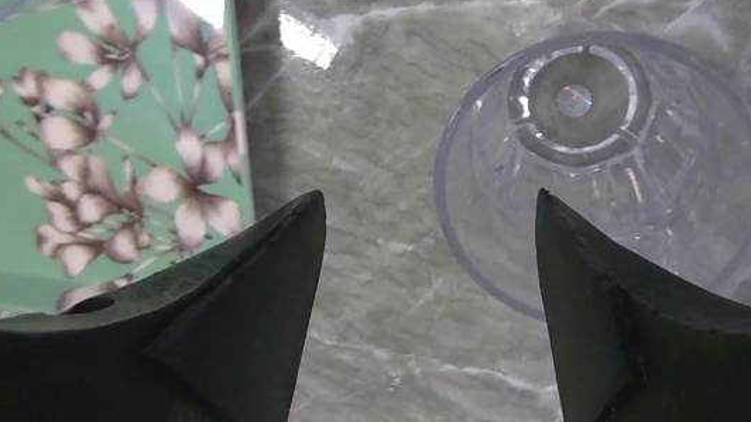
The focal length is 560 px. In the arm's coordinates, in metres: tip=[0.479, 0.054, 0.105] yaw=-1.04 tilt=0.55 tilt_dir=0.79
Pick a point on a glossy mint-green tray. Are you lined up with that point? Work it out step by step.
Glossy mint-green tray: at (117, 160)
Spot straight below the gripper: (469, 111)
Offset right in the image ≈ -0.170 m
Offset up in the image ≈ -0.033 m
Image right, in the arm's axes = (cos(yaw), sin(yaw)) = (cos(-1.04), sin(-1.04)) = (0.506, -0.862)
Image up, in the arm's axes = (-sin(yaw), cos(yaw)) = (0.862, 0.506)
Move = offset right · image right + offset up · image up = -0.170 · (0.506, -0.862) + (-0.033) · (0.862, 0.506) = (-0.114, 0.130) m
Goal = tip + move = (0.479, 0.054) + (-0.114, 0.130) = (0.365, 0.184) m
Length of the move = √((-0.114)² + 0.130²) = 0.173 m
Lined up (within 0.02 m)? 0.173 ≥ 0.02, so no
